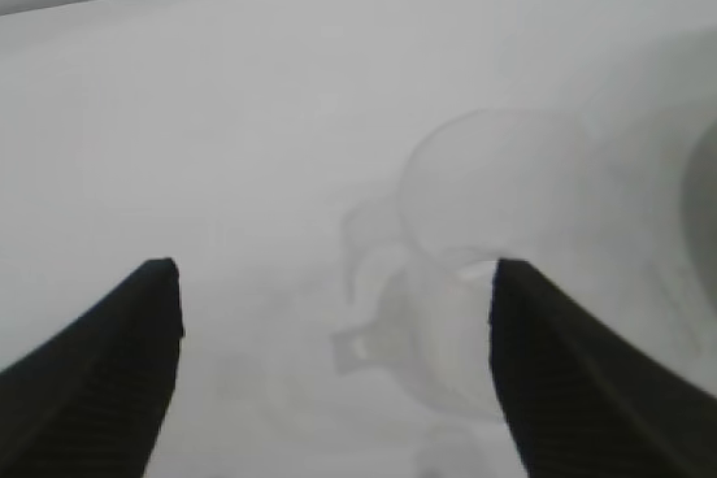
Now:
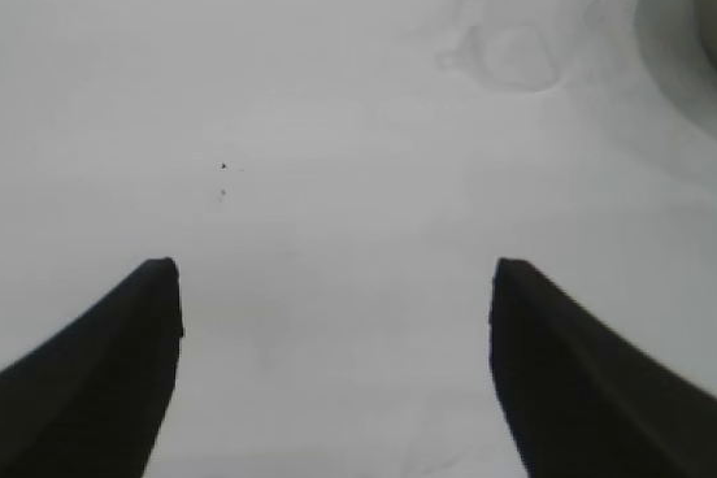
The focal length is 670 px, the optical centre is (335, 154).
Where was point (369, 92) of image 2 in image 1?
[209, 458]
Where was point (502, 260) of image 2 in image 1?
on the gripper
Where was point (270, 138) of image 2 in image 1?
out of view
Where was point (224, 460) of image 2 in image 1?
out of view
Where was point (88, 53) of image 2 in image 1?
out of view
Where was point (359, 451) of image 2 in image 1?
out of view
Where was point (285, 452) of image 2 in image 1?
out of view
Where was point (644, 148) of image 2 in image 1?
out of view
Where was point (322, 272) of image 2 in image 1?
out of view
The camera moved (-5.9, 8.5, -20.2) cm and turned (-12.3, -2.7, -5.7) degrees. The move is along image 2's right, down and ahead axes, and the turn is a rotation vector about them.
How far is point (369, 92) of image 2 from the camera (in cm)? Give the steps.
Match in image 1: (209, 458)
Lens distortion: small
Without the rotation = (209, 458) rotated by (12.3, 2.7, 5.7) degrees = (228, 285)
Shift in y = 285 - 92 = 193 px
Pixels from centre = 285 - 154 = 131 px
Depth = (focal length * move down - pixels from centre * move ahead) / shift = (670 * 8.5 - 131 * (-20.2)) / 193 = (5695 - (-2646.2)) / 193 = 8341.2 / 193 = 43.2 cm
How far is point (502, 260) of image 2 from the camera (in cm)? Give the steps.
Match in image 1: it moves with the camera, so can't triangulate
Depth by eye ~ 36.2 cm
